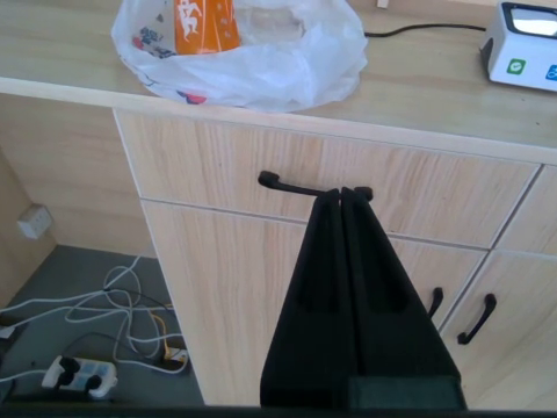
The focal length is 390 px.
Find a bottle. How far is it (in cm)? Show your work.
Pixel: (205, 29)
Edge pixels: (175, 27), (237, 27)
Size in the image = 237 − 175 = 62 px
True size ≈ 6.1 cm
Depth = focal length × true size / size in the image = 390 × 6.1 / 62 = 38.4 cm
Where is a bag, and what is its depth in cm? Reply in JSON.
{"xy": [291, 70], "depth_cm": 31.7}
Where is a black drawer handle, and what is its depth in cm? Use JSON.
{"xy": [490, 301], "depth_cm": 54.9}
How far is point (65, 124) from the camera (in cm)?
102.7
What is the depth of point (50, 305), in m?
1.254
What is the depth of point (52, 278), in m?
1.317
